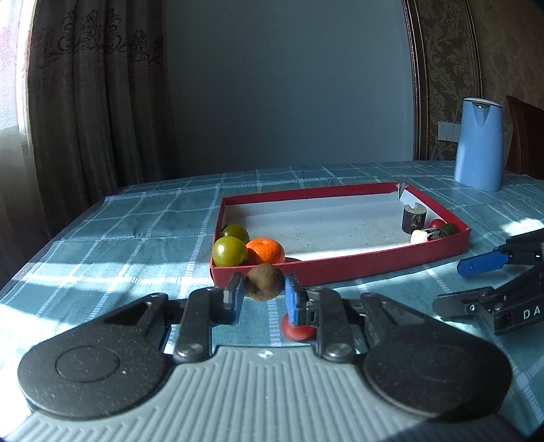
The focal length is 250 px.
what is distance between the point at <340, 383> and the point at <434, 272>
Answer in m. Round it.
It's about 0.25 metres.
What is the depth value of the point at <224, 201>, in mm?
386 millimetres or so.
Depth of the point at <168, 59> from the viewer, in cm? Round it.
The point at <168, 59> sits about 110 centimetres away.
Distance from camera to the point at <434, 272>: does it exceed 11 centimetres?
yes
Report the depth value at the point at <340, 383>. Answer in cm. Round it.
It's about 5 centimetres away.
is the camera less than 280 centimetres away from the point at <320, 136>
yes
